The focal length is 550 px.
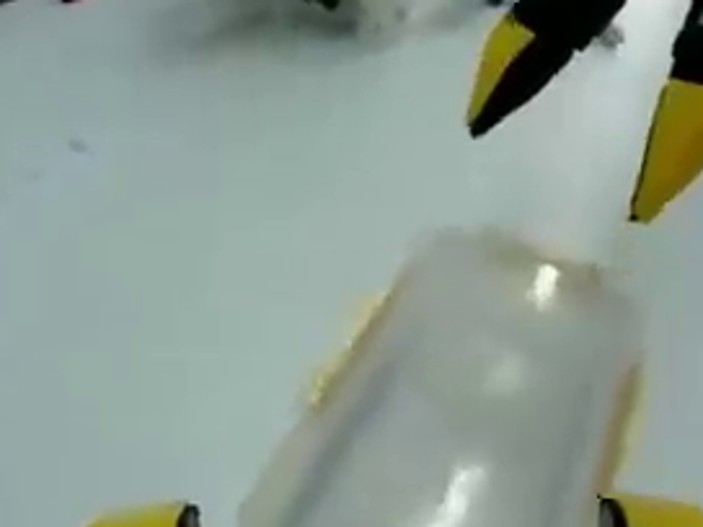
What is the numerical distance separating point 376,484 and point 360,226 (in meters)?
0.177

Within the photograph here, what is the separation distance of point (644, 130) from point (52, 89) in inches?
24.30

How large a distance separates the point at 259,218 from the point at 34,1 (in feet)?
2.454

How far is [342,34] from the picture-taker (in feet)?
1.960

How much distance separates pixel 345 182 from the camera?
395 millimetres

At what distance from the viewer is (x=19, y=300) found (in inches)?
11.82

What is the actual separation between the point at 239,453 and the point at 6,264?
21.6 centimetres

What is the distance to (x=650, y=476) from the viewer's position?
0.233 m

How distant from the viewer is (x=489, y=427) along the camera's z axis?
25.7 cm

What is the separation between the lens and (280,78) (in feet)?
1.677

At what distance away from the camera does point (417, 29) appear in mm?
626

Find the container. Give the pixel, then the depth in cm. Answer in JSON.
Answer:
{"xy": [456, 445], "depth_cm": 25.0}

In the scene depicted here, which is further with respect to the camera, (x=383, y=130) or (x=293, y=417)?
(x=383, y=130)

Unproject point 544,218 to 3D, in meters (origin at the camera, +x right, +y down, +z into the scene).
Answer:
(0.137, -0.032, 0.375)

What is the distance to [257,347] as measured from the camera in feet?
0.948

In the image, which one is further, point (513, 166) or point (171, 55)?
point (171, 55)

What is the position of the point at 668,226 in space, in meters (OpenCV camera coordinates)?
(0.246, -0.029, 0.377)

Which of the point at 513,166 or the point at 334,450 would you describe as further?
the point at 513,166
